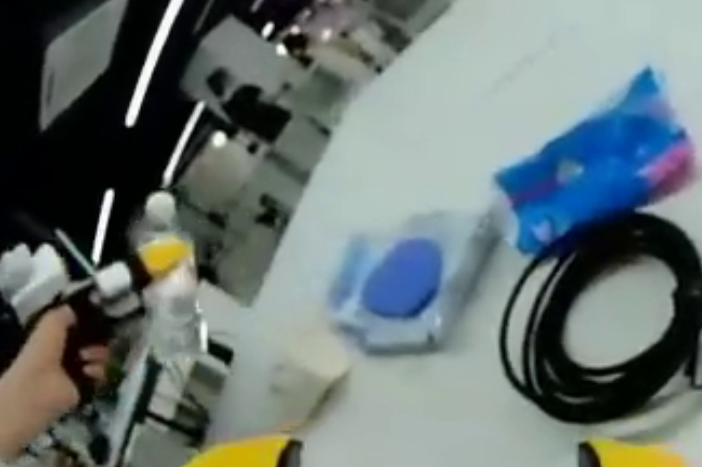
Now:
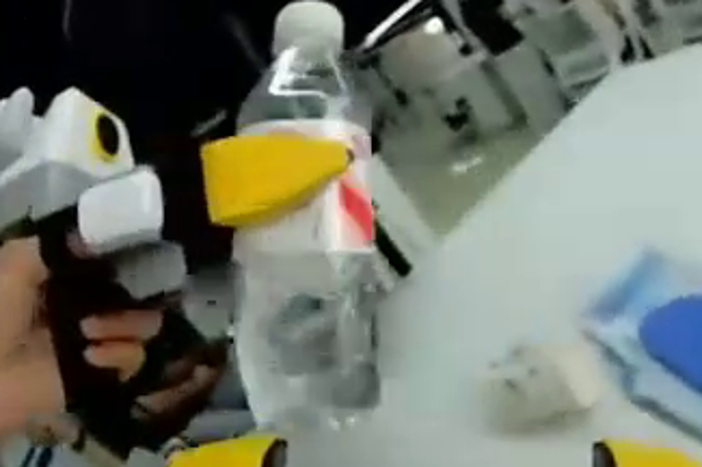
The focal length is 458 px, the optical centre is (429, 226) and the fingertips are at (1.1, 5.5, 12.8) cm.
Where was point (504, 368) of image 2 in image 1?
[267, 378]
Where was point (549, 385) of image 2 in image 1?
[295, 375]
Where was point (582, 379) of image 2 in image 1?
[321, 356]
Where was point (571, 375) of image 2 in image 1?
[305, 356]
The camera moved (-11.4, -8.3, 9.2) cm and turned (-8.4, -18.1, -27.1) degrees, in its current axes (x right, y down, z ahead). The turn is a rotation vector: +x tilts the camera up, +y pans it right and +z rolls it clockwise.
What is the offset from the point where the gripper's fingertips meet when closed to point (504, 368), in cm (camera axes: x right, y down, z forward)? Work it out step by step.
In image 1: (267, 378)
Lens distortion: too large to triangulate
Depth by eye ≈ 34.0 cm
Right of the camera ≈ 5.8 cm
Down from the camera ≈ 11.0 cm
From the fingertips = (right, down, depth) − fingertips = (5.8, 11.0, 34.0) − (1.1, 5.5, 12.8) = (4.7, 5.5, 21.2) cm
Between the fingers? no
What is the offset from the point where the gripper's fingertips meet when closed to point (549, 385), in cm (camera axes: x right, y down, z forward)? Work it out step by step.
In image 1: (295, 375)
Lens distortion: too large to triangulate
Depth by eye ≈ 30.6 cm
Right of the camera ≈ 8.6 cm
Down from the camera ≈ 11.4 cm
From the fingertips = (right, down, depth) − fingertips = (8.6, 11.4, 30.6) − (1.1, 5.5, 12.8) = (7.5, 5.9, 17.8) cm
Between the fingers? no
